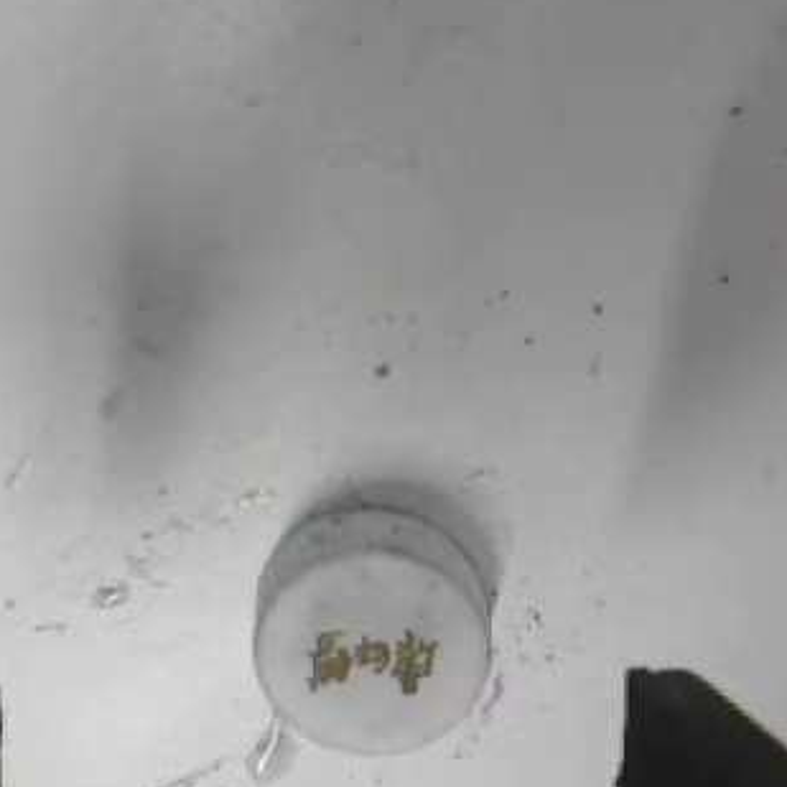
(1) How far should the jaws open to grab the cap near <373, 627>? Answer in a sentence.
Solution: My estimate is 3 cm.
(2) Find the depth of the cap near <373, 627>. Answer in a sentence.
Solution: That's 15 cm.
